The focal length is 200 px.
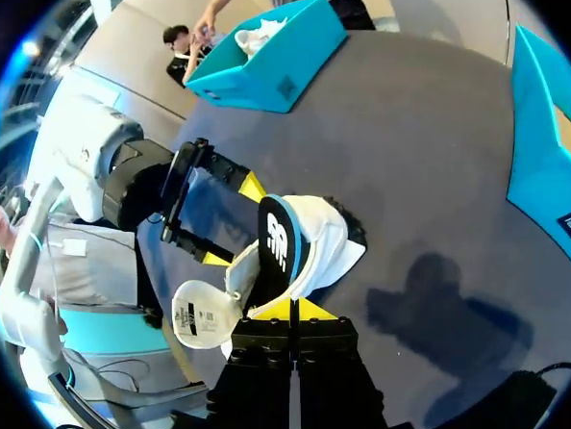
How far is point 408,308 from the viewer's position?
191 mm

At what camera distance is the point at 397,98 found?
255 millimetres

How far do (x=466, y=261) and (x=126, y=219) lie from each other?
0.362m

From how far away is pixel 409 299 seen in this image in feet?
0.634

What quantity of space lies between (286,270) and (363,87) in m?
0.335

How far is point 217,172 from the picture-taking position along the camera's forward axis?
0.634ft

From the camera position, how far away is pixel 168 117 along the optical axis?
59.32 inches

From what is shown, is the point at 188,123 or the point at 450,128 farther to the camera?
the point at 188,123

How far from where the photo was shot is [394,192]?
9.26 inches

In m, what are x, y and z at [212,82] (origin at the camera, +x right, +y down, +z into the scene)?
(-0.169, -0.304, 0.372)

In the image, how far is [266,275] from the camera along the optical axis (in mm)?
220

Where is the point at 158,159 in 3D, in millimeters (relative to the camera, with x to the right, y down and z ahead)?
(-129, -57, 171)

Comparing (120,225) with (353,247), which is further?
(353,247)

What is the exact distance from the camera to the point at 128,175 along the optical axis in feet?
0.428

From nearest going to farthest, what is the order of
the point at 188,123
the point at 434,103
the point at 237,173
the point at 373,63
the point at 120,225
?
the point at 120,225 < the point at 237,173 < the point at 434,103 < the point at 373,63 < the point at 188,123

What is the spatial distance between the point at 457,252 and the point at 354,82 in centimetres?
33.3

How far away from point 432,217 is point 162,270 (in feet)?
2.239
